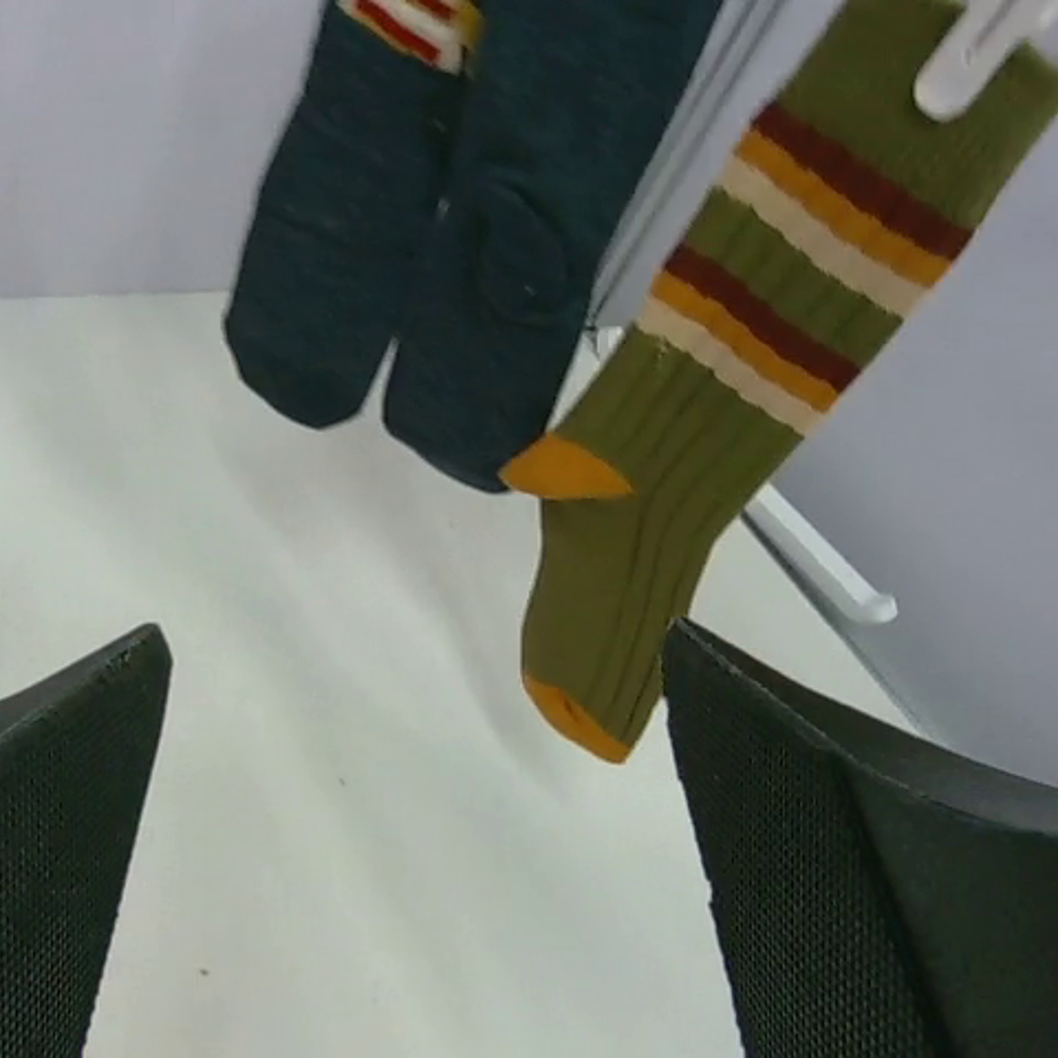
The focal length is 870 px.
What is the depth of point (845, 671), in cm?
68.6
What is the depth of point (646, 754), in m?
0.565
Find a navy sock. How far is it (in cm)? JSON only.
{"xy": [353, 181], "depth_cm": 34.6}
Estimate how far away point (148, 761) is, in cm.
13.9
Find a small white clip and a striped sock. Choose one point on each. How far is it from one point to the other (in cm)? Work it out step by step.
Small white clip: at (942, 76), depth: about 22.8 cm
Striped sock: at (849, 199), depth: about 25.0 cm
Difference across the image: about 2.8 cm
Depth difference = 25.0 - 22.8 = 2.2 cm
Distance = sqrt(difference across the image^2 + depth difference^2) = sqrt(2.8^2 + 2.2^2) = 3.6 cm
